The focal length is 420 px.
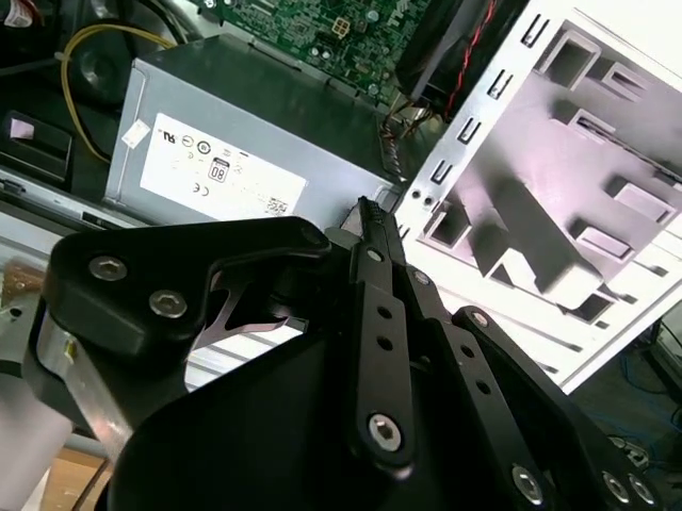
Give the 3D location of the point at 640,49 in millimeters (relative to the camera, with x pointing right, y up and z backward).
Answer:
(226, 152, -313)

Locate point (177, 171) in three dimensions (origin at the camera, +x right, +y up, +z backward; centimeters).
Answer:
(-8.3, 4.1, -21.4)

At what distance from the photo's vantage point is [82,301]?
0.07 metres

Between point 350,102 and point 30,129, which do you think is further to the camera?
point 350,102

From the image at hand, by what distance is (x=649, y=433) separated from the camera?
1.79 metres

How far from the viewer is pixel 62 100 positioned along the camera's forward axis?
1.050ft

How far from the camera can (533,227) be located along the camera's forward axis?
12.26 inches

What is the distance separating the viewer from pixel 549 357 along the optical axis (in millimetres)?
488

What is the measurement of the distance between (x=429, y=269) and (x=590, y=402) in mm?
1667

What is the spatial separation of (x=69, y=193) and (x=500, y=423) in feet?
0.76

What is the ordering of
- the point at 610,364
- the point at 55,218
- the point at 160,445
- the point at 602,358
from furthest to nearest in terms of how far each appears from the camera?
the point at 610,364
the point at 602,358
the point at 55,218
the point at 160,445

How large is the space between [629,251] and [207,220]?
37.6 centimetres

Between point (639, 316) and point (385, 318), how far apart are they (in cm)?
47.5

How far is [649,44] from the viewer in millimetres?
311

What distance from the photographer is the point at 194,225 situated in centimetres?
10.0

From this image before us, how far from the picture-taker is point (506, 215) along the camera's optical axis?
35.5 cm

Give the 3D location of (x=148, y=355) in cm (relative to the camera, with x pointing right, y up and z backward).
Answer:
(-3.3, -1.8, -7.2)

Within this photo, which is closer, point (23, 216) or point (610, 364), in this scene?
point (23, 216)

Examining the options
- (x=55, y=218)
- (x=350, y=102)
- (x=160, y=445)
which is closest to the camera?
(x=160, y=445)

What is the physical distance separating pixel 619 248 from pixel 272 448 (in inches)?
16.73

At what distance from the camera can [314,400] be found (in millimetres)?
75

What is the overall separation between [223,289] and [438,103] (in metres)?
0.14

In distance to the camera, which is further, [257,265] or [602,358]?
[602,358]
